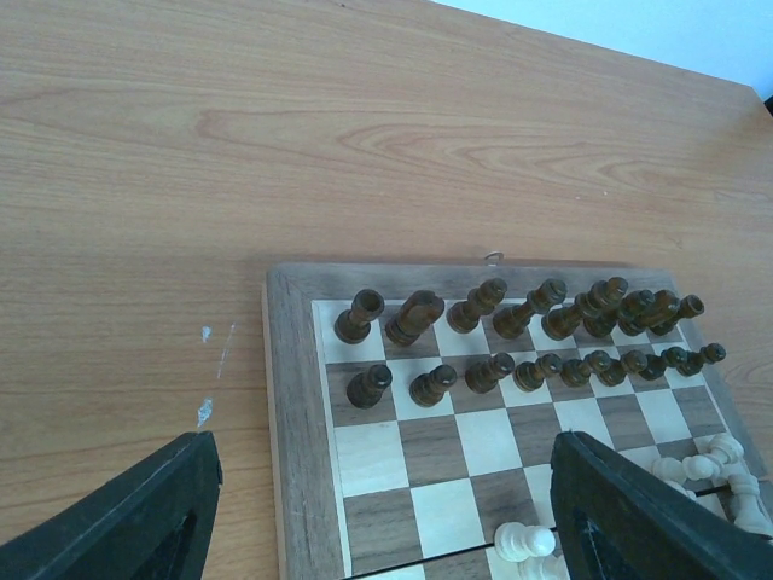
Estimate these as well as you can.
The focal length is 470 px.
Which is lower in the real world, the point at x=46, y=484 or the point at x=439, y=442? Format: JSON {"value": "point at x=46, y=484"}
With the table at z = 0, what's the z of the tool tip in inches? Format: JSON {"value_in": 5.4}
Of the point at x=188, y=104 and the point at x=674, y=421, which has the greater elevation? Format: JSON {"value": "point at x=674, y=421"}
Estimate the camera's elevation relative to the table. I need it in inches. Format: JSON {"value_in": 9.1}
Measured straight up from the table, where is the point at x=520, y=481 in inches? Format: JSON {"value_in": 1.0}
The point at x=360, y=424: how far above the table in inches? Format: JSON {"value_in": 1.0}
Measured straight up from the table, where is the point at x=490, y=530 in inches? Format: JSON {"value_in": 1.0}
